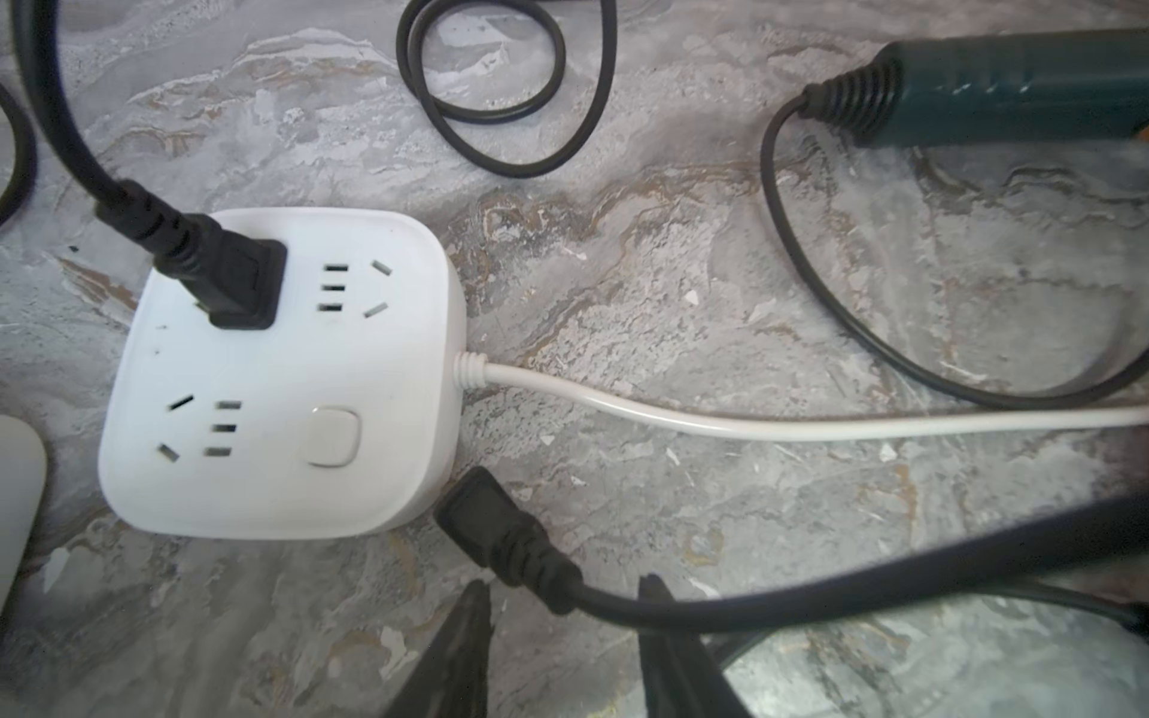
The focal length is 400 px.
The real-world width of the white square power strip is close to 0.098 metres.
